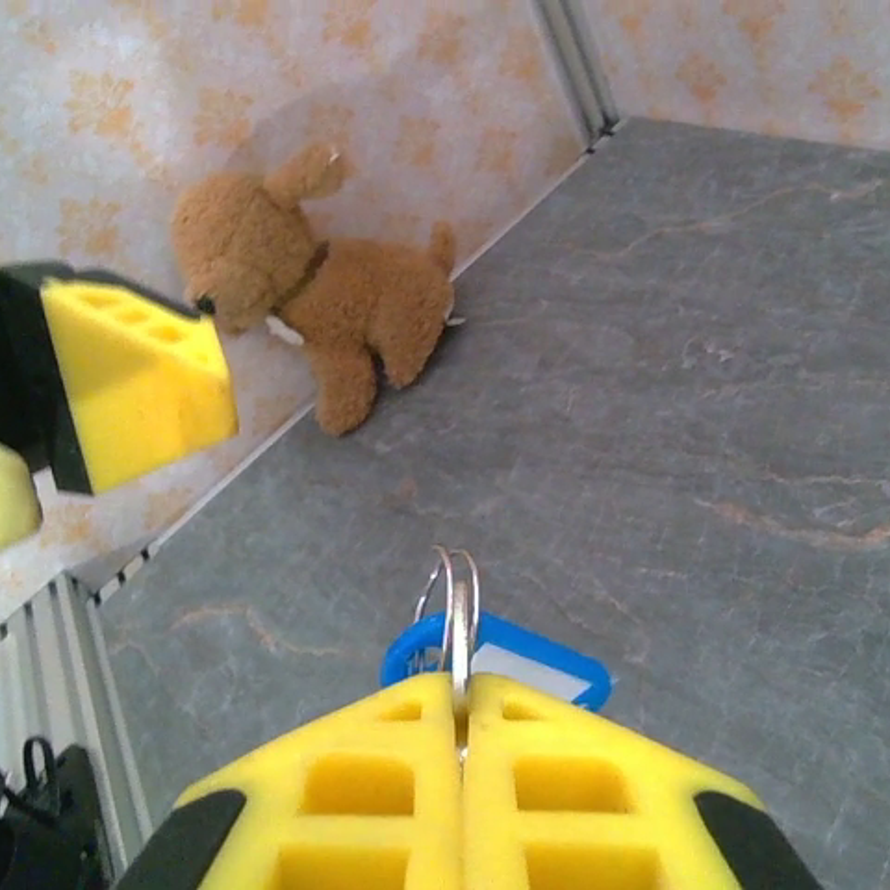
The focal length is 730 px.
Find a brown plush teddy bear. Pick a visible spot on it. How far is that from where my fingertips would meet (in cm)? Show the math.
Where the fingertips would meet: pixel (470, 711), depth ≈ 9.3 cm
Brown plush teddy bear: pixel (355, 301), depth ≈ 59.0 cm
Forward = object depth - fingertip depth = 59.0 - 9.3 = 49.7 cm
Right of the fingertips ≈ -9.2 cm
Down from the fingertips ≈ -14.7 cm
Total distance = sqrt(forward^2 + right^2 + down^2) = sqrt(49.7^2 + (-9.2)^2 + (-14.7)^2) = 52.6 cm
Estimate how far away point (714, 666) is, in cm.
36.8
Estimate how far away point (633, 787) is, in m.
0.066
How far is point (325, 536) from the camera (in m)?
0.561
